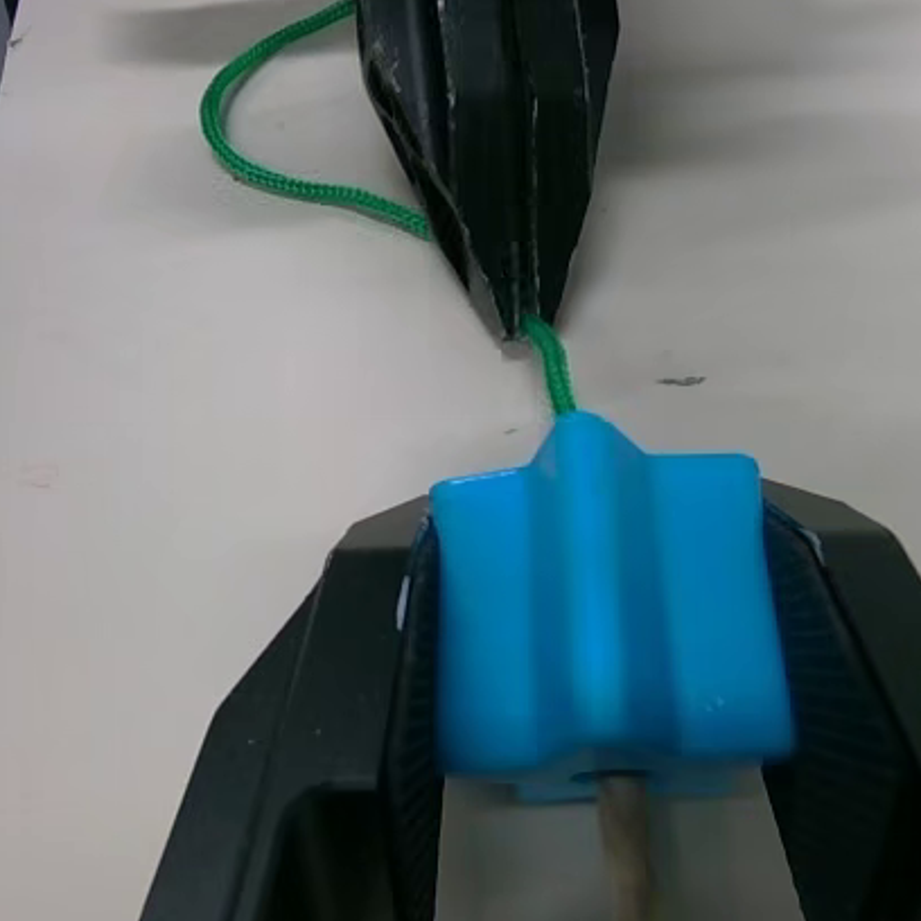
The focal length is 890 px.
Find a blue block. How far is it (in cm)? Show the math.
Pixel: (608, 626)
Edge pixels: (606, 422), (616, 771)
Apparent size = sqrt((616 - 606)^2 + (771 - 422)^2) = 349 px
Real size: about 3.0 cm
Depth = focal length * real size / apparent size = 890 * 3.0 / 349 = 7.7 cm
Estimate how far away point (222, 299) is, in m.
0.12
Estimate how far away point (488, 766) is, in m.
0.07
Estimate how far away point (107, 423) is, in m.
0.11
